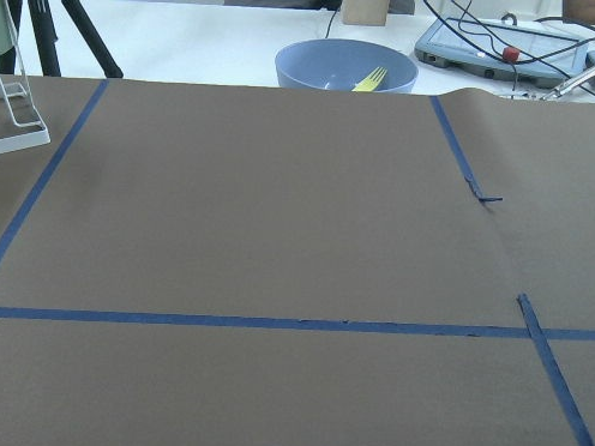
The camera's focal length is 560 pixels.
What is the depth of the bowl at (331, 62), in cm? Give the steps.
Actual size: about 19.8 cm
Edges: (275, 62), (416, 67)
Apparent size = sqrt((416 - 275)^2 + (67 - 62)^2) = 141 px
Depth = focal length * actual size / apparent size = 560 * 19.8 / 141 = 78.6 cm
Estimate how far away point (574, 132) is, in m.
0.629
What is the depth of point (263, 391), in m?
0.347
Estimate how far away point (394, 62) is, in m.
0.807
